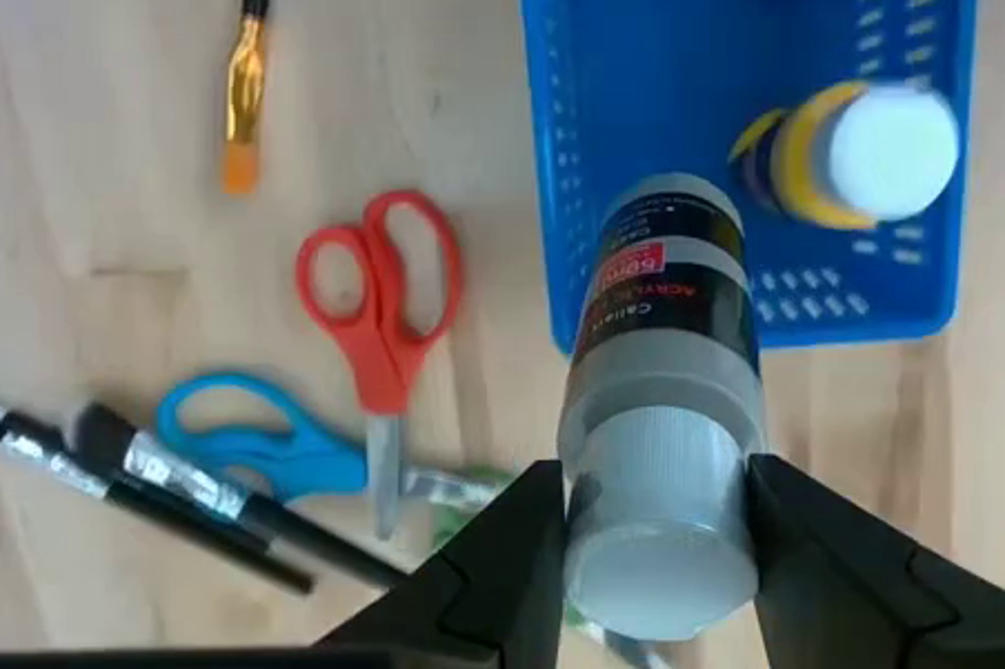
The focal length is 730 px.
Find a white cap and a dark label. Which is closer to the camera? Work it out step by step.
White cap: pixel (892, 150), depth: about 15.0 cm
Dark label: pixel (688, 298), depth: about 12.4 cm
Compare the depths: 12.4 < 15.0
Closer: dark label
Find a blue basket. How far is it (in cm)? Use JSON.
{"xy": [670, 58], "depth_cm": 23.7}
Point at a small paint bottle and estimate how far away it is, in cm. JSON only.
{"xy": [848, 161], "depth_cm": 15.1}
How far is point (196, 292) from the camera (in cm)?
25.5
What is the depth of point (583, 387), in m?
0.114
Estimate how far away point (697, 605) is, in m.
0.097
